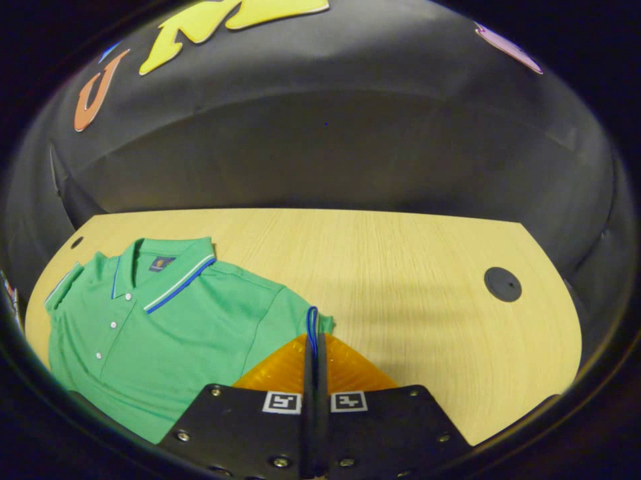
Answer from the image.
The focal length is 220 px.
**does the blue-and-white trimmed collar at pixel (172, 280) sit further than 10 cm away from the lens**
Yes

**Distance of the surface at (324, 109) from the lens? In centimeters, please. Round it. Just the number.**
20

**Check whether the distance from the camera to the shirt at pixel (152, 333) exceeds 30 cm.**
No

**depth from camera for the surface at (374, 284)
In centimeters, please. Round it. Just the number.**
17

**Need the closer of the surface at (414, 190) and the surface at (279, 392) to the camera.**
surface at (279, 392)

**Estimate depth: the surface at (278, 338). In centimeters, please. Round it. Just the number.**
15

